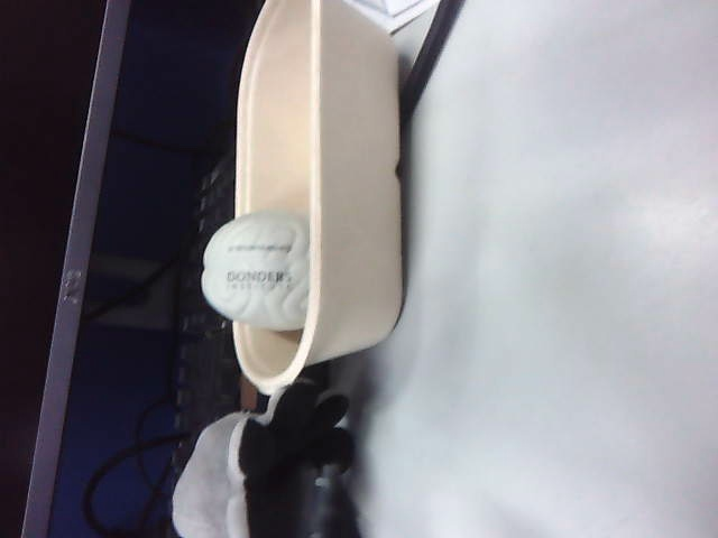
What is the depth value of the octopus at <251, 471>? 192 mm
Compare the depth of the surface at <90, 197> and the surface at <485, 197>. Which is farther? the surface at <90, 197>
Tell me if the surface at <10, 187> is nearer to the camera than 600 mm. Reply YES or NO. YES
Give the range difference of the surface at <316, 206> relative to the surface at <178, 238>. -314 mm
